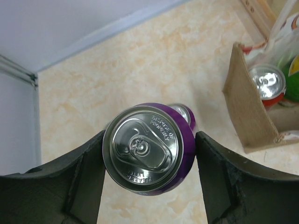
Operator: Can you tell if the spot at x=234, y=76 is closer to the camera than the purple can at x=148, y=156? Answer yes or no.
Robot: no
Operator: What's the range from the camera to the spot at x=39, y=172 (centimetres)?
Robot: 6.9
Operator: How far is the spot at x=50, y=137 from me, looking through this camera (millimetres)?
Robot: 492
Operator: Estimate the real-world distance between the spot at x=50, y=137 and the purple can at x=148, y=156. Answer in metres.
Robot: 0.473
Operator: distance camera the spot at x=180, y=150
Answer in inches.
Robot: 4.3
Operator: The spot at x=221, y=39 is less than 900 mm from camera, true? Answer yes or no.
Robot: yes
